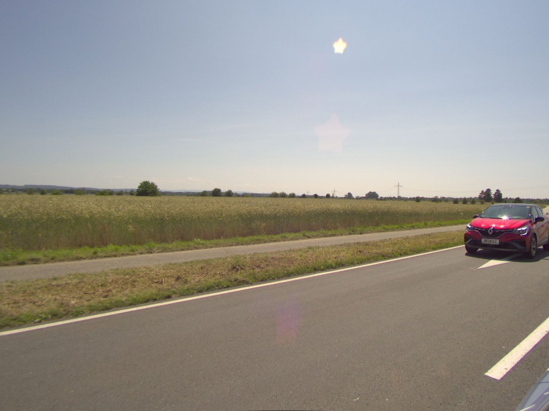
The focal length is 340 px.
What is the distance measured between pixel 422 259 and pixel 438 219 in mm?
21117

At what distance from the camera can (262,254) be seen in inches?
394

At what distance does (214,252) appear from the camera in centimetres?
1108

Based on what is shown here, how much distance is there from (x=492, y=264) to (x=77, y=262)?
10.8m

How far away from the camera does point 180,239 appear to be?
13.7 metres

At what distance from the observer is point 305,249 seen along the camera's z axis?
35.6 feet

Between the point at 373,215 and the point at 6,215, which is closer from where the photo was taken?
the point at 6,215

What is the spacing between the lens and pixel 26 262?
919 centimetres

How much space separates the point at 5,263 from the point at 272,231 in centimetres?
1037

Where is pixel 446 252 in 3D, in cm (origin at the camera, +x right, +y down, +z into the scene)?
(542, 143, 1059)

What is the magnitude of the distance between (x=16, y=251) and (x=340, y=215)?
15307 mm

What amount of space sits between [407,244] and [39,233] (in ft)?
40.9

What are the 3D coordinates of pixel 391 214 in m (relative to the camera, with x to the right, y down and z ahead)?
(8.14, 0.57, 23.35)

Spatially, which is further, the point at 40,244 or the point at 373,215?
the point at 373,215

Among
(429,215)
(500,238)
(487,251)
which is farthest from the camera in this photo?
(429,215)

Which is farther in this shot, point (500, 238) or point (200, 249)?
point (200, 249)

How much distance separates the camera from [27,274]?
7741mm

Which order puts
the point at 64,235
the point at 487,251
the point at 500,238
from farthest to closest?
1. the point at 64,235
2. the point at 487,251
3. the point at 500,238

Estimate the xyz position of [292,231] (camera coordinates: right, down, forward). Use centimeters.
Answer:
(93, 127, 1725)

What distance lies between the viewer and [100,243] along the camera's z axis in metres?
12.1

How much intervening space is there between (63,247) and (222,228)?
598 cm

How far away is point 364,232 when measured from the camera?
18.3 meters

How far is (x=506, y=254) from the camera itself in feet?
33.0
